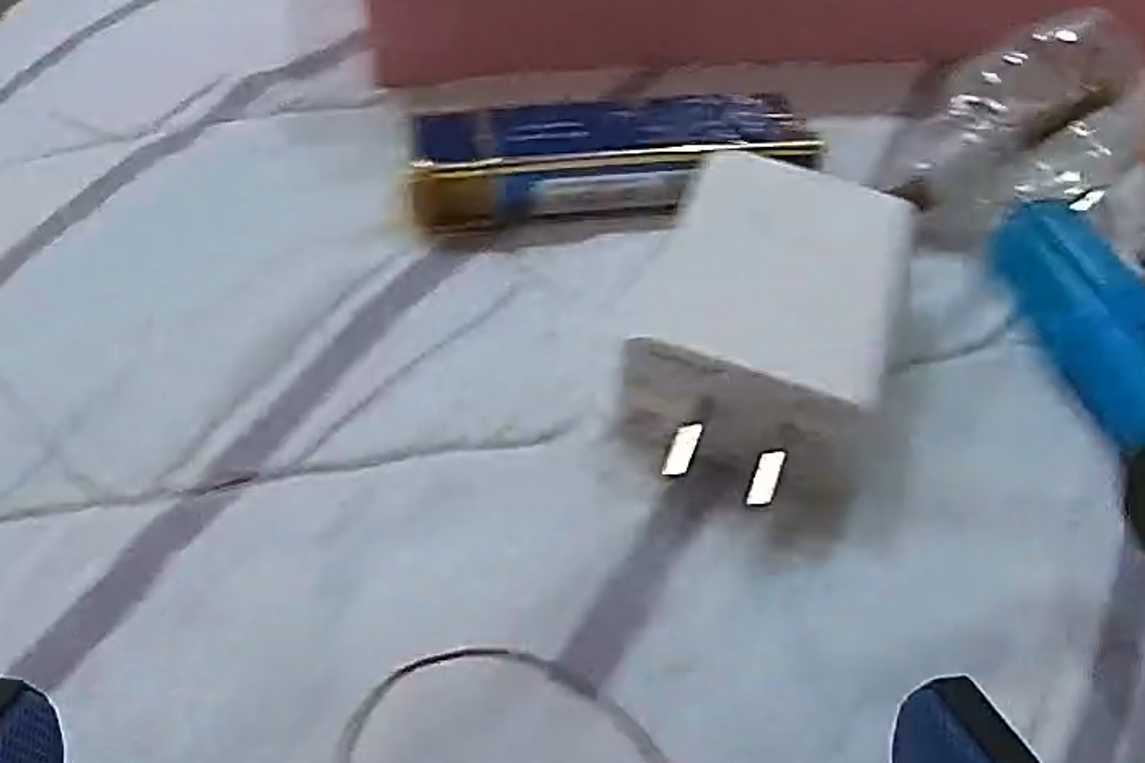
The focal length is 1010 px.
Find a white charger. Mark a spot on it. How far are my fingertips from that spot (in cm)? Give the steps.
Where the fingertips would meet: pixel (465, 658), depth ≈ 13.1 cm
White charger: pixel (759, 320), depth ≈ 13.8 cm
Ahead = object depth - fingertip depth = 13.8 - 13.1 = 0.7 cm
Right of the fingertips ≈ 4.1 cm
Down from the fingertips ≈ -4.5 cm
Total distance = √(ahead² + right² + down²) = √(0.7² + 4.1² + (-4.5)²) = 6.1 cm
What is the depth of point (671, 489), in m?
0.14
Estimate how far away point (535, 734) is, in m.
0.12
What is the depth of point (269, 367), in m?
0.16
